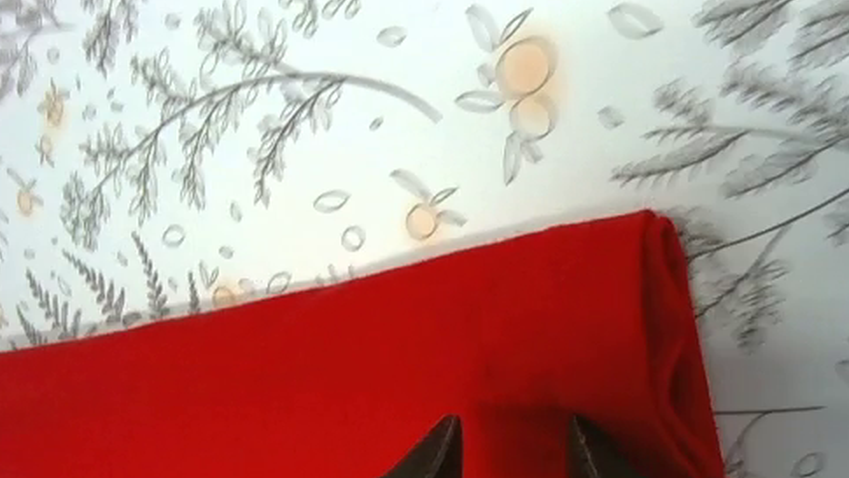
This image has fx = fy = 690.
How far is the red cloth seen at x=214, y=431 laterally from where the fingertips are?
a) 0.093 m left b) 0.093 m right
a
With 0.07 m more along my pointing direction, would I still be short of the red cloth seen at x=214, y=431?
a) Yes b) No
b
